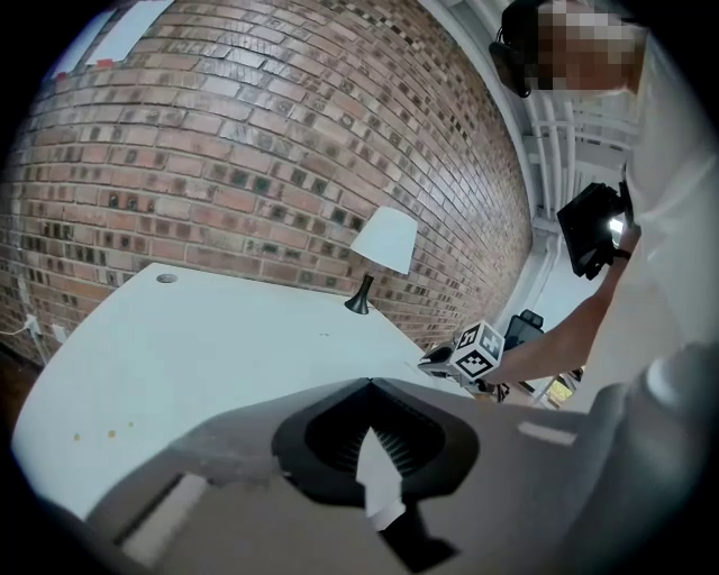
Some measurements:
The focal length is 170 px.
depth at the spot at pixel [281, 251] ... 50.5 cm
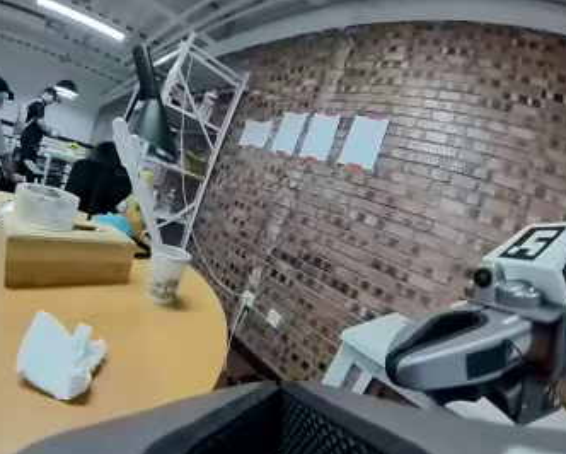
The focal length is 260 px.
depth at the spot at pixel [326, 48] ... 167.2 cm
